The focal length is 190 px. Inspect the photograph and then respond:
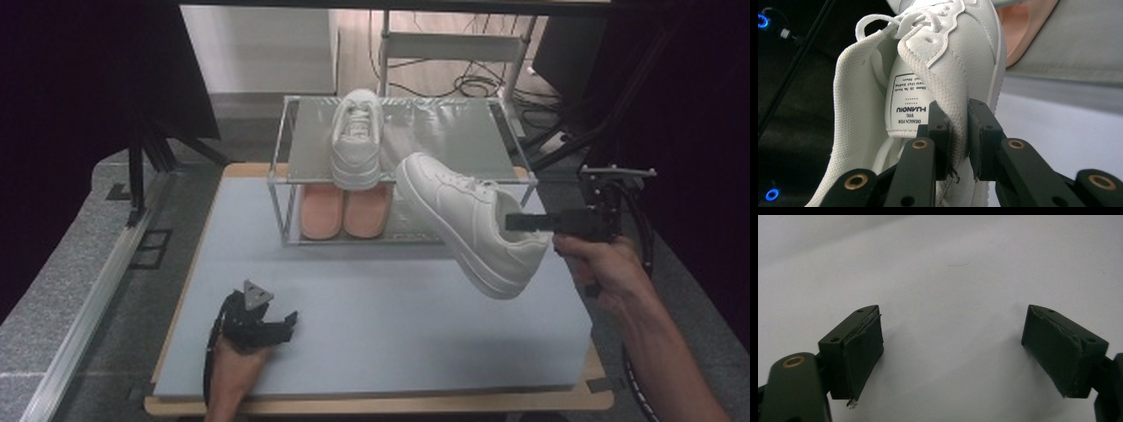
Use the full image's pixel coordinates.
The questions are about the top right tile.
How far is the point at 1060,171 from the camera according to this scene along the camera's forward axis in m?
0.269

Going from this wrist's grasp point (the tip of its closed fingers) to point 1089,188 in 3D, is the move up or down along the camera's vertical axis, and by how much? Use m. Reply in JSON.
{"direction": "down", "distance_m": 0.017}

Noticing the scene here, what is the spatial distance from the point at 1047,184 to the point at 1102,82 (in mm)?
307

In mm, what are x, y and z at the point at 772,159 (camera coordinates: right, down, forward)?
(-998, 337, 1106)

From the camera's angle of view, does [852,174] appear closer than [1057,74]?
Yes

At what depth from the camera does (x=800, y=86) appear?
111.9cm

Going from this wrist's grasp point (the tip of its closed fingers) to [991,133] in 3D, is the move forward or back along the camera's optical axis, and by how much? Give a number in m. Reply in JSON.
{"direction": "back", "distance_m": 0.038}

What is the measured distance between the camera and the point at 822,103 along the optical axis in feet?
3.946

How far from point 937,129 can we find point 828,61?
1.348 metres

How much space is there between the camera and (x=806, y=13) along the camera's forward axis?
104.3cm

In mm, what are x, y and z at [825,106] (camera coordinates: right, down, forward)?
(-750, 21, 1219)

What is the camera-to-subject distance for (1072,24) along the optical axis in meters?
0.340

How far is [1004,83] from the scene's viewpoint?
1.330ft

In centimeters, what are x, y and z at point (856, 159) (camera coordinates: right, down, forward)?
(-5.6, 3.8, 12.6)

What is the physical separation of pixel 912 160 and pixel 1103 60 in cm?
34.9

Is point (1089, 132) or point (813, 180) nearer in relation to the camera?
point (1089, 132)

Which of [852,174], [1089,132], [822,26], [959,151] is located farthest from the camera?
[822,26]

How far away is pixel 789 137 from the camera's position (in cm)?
112.9

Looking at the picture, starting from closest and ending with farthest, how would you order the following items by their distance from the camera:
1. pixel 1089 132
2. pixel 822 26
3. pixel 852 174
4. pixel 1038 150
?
pixel 852 174
pixel 1089 132
pixel 1038 150
pixel 822 26

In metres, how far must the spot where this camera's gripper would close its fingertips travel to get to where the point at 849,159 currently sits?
0.074

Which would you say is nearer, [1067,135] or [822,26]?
[1067,135]

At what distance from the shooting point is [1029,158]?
0.205ft

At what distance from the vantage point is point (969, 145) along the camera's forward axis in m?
0.091

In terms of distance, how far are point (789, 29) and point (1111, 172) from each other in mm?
1378

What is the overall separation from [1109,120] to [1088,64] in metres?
0.095

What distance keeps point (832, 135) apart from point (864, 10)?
0.863m

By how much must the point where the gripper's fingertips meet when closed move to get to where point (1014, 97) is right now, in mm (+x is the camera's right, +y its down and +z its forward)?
(141, -19, 261)
